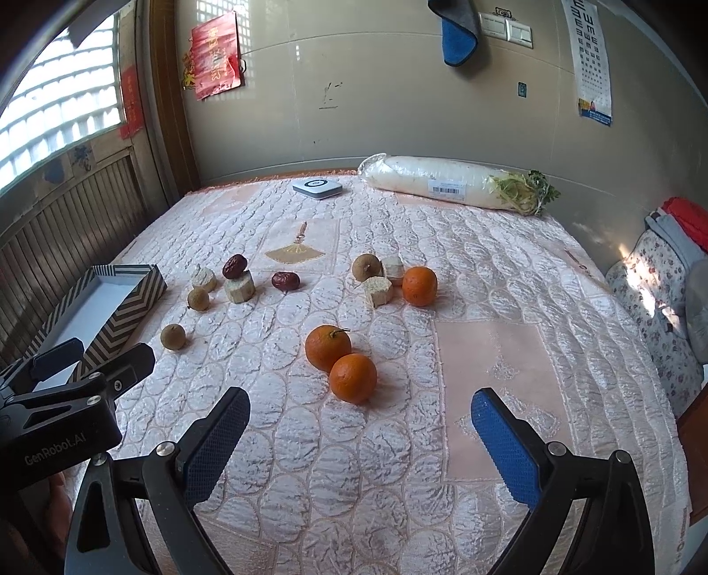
[request] The wrapped white radish located at <455, 186> farther than the brown longan located at <367, 266> by in cm? Just the number.
[reply] 11.5
[request] Along the camera's depth axis, how much farther is point <143, 310> than point <509, 420> in cm? Just the number.
[reply] 16.2
[request] Depth estimate for point <354, 242>, please. Give it in cm. Just the number.
[reply] 32.4
[request] How far from the camera would you say point <269, 431> is in cm? Just the number.
[reply] 16.2
[request] How far from the camera would you say point <344, 242> is in cm? Just the number.
[reply] 32.3
[request] Tell me how far into the scene point <508, 347> sits, measured from the camera. Give it in cm. Just the number.
[reply] 19.6
[request] Tell me the distance from the viewpoint to point <442, 168>. Give it in cm. Just the number.
[reply] 36.7
